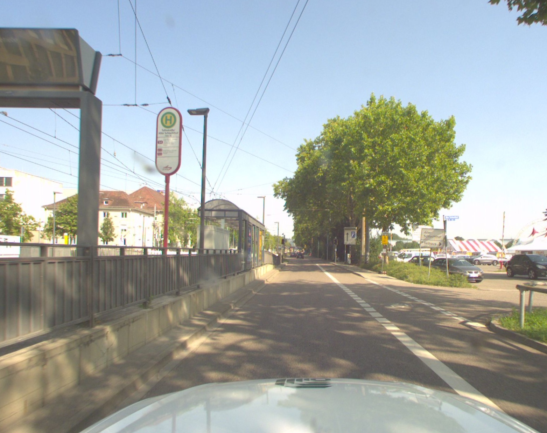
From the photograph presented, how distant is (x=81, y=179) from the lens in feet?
14.2

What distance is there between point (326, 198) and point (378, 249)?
1167 centimetres

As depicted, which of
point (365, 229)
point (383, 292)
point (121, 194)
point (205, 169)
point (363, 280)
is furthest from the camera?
point (121, 194)

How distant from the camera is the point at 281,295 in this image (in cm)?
1130

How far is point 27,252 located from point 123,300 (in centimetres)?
2253

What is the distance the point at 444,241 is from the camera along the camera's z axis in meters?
17.1

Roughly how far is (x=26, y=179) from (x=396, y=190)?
89.2 meters

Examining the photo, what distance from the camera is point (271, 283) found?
15916mm

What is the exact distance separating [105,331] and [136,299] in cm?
106

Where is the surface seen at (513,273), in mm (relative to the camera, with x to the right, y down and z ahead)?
(17164, 4007, 22735)

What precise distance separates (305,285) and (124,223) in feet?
238

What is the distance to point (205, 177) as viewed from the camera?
9485 millimetres

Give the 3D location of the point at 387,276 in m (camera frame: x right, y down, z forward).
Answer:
(6.85, 3.53, 19.69)

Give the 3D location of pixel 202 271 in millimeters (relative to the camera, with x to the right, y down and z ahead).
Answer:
(-1755, 1368, 8554)

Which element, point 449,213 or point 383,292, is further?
point 449,213

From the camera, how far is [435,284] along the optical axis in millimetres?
16410

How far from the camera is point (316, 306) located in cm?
884

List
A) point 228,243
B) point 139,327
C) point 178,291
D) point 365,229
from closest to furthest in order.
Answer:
1. point 139,327
2. point 178,291
3. point 228,243
4. point 365,229

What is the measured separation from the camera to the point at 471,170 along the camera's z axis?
24.6 meters

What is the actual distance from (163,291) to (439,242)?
1531 centimetres

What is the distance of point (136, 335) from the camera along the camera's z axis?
484 centimetres

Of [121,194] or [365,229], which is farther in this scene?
[121,194]

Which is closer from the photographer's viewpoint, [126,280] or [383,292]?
[126,280]
